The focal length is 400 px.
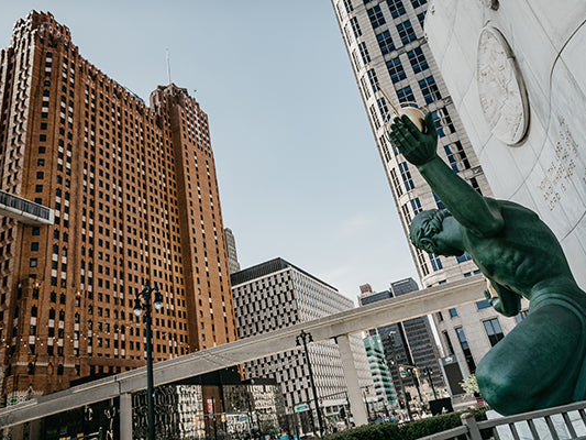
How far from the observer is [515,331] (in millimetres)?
2998

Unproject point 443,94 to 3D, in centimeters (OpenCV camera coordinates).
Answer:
(2382, -1988, 6305)

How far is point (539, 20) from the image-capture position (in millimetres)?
4075

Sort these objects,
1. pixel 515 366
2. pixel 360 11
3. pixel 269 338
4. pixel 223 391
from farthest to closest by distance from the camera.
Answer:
1. pixel 360 11
2. pixel 223 391
3. pixel 269 338
4. pixel 515 366

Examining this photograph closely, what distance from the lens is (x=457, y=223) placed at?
3.81 m

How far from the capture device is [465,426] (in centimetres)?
250

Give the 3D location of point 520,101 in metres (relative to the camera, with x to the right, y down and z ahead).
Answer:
(2.84, -1.47, 4.96)

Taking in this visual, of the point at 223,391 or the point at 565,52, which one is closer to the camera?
the point at 565,52

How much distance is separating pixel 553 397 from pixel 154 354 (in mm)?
81744

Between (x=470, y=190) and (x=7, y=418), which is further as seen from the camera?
(x=7, y=418)

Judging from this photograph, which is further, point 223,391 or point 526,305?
point 223,391

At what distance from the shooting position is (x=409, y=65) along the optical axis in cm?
6633

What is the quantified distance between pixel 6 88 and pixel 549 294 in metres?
97.5

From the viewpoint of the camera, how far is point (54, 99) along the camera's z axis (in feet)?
249

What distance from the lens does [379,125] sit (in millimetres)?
68279

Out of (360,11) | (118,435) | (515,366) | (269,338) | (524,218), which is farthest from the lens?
(360,11)

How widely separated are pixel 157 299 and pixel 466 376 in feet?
160

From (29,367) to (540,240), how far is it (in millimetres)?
65546

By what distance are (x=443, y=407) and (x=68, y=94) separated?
84.6 meters

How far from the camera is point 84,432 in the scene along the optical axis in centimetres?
4694

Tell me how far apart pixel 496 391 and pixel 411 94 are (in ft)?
226

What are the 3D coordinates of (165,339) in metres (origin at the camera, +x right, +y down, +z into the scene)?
(-25.12, 23.54, 79.59)

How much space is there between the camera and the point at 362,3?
7101cm
